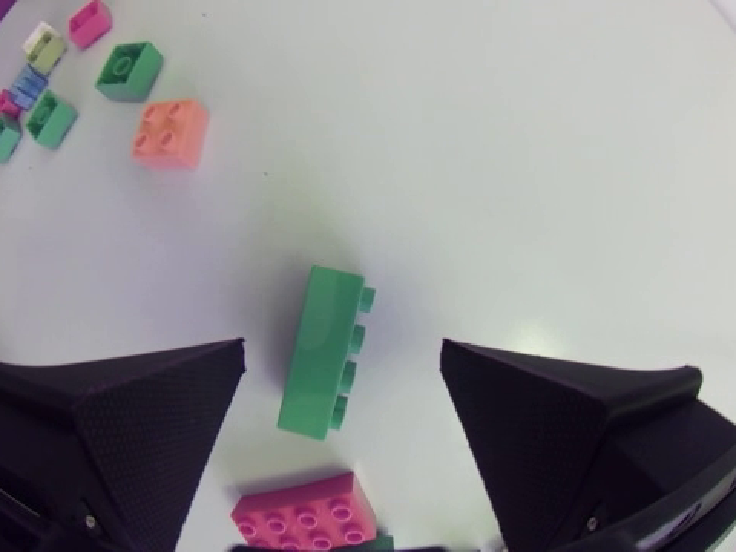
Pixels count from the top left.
A grasp on the green brick at column 338, row 296 requires a jaw opening of about 0.019 metres.
The green brick at column 338, row 296 appears at a camera distance of 0.120 metres.
